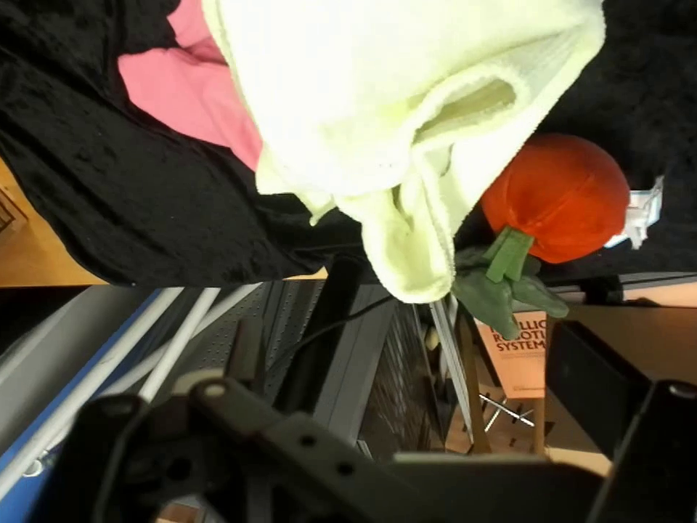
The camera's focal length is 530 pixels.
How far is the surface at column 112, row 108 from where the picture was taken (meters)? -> Roughly 0.431m.
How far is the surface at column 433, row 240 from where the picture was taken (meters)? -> Roughly 0.292m.
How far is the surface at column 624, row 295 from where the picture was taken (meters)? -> Roughly 0.900m.
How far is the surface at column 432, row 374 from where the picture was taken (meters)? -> Roughly 2.037m.
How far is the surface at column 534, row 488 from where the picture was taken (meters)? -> Roughly 0.092m.
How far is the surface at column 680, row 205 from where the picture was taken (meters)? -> Roughly 0.367m.
